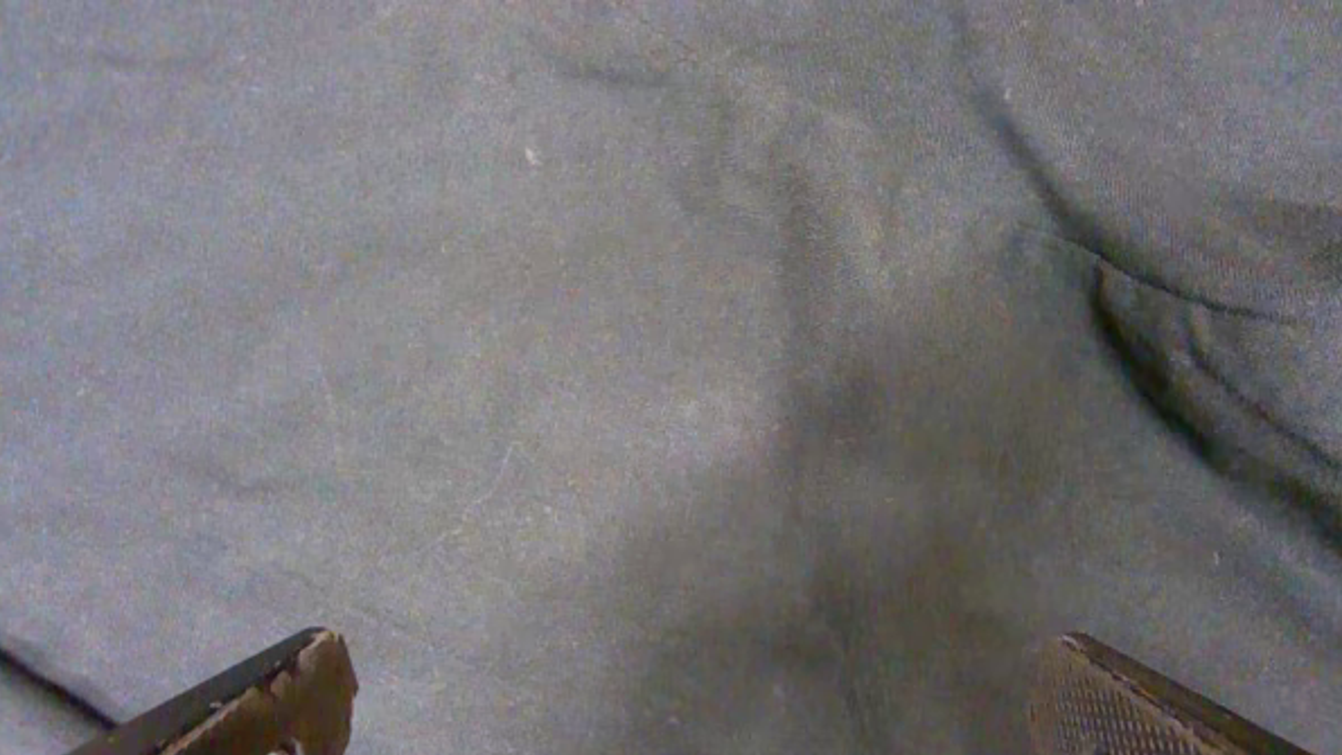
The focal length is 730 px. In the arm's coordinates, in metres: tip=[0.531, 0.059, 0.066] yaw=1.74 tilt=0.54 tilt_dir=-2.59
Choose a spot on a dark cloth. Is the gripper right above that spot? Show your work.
Dark cloth: at (704, 359)
Spot straight below the gripper: (760, 577)
Gap right in the picture ≈ -0.014 m
Gap up in the picture ≈ 0.050 m
Picture right, in the arm's axes = (cos(yaw), sin(yaw)) = (cos(1.74), sin(1.74)) = (-0.168, 0.986)
Picture up, in the arm's axes = (-sin(yaw), cos(yaw)) = (-0.986, -0.168)
Move = gap right · picture right + gap up · picture up = -0.014 · (-0.168, 0.986) + 0.050 · (-0.986, -0.168) = (-0.047, -0.022) m
New position = tip + move = (0.531, 0.059) + (-0.047, -0.022) = (0.484, 0.037) m
Length of the move = √((-0.047)² + (-0.022)²) = 0.052 m
Lined up (within 0.02 m)? 0.052 ≥ 0.02, so no
